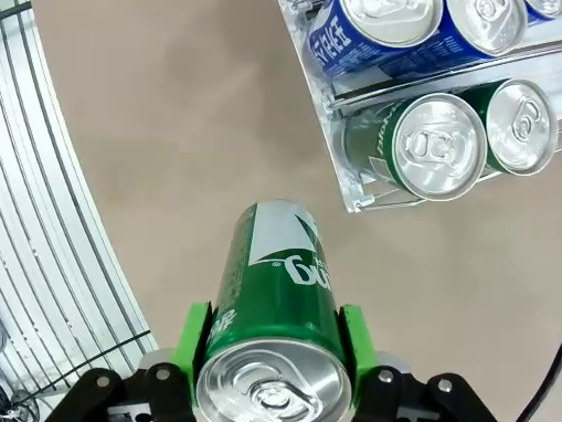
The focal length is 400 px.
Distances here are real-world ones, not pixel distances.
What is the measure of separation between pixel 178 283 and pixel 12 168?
29.5 cm

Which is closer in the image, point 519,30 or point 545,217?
point 519,30

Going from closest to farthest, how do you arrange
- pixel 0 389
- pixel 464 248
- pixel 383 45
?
pixel 383 45, pixel 464 248, pixel 0 389

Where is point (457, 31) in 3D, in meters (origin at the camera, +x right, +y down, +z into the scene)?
(0.087, -0.088, 0.168)

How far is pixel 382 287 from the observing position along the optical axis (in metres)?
0.344

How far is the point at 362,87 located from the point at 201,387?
0.258 m

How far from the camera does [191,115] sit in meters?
0.304

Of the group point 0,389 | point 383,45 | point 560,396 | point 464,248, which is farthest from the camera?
point 0,389

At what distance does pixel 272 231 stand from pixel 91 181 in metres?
0.211

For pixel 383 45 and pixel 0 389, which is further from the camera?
pixel 0 389

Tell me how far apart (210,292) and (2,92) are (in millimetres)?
375

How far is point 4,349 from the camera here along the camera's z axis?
0.477m

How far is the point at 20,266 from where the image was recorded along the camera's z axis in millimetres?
453

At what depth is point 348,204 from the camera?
31.5cm

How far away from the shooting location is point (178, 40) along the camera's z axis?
0.952 feet

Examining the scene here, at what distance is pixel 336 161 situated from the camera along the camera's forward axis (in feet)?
1.027

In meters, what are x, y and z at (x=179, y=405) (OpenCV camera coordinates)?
(-0.025, 0.048, 0.088)

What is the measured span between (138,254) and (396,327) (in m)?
0.244

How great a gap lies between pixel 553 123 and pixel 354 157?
129mm

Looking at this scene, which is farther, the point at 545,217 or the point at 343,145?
the point at 545,217

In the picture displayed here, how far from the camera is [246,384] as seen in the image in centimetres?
10.8

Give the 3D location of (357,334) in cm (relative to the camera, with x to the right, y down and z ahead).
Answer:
(2.5, 3.9, 12.2)

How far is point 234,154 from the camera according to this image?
0.312 metres
